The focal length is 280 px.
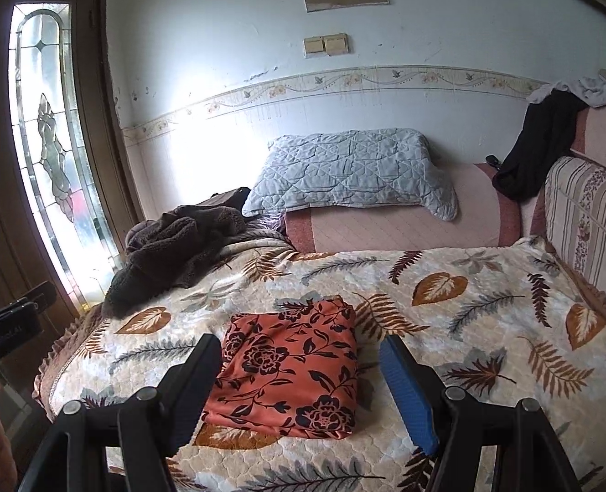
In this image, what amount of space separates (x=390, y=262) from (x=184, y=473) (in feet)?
2.307

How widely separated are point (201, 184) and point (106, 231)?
0.525 m

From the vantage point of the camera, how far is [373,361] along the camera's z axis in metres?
0.460

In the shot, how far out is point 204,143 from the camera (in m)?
1.168

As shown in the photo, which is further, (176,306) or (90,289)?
(90,289)

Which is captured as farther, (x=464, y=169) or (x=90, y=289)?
(x=90, y=289)

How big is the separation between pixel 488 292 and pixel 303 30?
3.639 feet

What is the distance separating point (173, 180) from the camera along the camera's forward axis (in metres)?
1.284

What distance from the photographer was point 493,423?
0.060 meters

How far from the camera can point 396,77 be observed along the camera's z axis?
891 mm

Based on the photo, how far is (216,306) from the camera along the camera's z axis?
0.643 meters

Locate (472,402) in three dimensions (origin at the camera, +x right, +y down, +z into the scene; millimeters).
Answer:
(56, 50, 69)

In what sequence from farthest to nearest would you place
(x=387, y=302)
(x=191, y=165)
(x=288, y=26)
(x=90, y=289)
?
(x=191, y=165)
(x=90, y=289)
(x=288, y=26)
(x=387, y=302)

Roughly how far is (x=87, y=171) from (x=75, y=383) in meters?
0.965

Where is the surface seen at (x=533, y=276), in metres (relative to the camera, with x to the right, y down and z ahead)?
(0.618, 0.071, 0.559)

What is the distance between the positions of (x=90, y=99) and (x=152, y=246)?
0.925 m

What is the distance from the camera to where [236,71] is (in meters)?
0.997

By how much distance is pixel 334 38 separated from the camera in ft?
2.858

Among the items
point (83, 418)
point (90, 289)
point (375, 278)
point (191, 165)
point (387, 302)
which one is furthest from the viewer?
point (191, 165)

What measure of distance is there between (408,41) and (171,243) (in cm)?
111.8

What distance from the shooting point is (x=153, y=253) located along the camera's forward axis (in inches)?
28.52

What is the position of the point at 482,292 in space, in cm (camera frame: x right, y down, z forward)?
(43.0, 10.5, 56.5)
